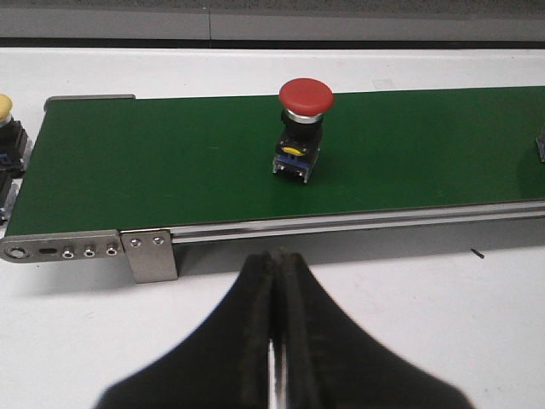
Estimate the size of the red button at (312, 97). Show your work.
Actual size ≈ 3.7 cm
Endpoints: (279, 97), (333, 97)
Size in pixels = 333 − 279 = 54 px
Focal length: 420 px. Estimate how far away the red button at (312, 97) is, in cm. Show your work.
Depth = focal length × actual size ÷ size in pixels = 420 × 3.7 ÷ 54 = 28.8 cm
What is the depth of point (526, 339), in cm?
33.7
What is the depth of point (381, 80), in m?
0.567
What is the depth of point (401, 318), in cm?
34.2
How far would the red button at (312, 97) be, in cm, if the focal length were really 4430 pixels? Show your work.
Depth = focal length × actual size ÷ size in pixels = 4430 × 3.7 ÷ 54 = 303.5 cm
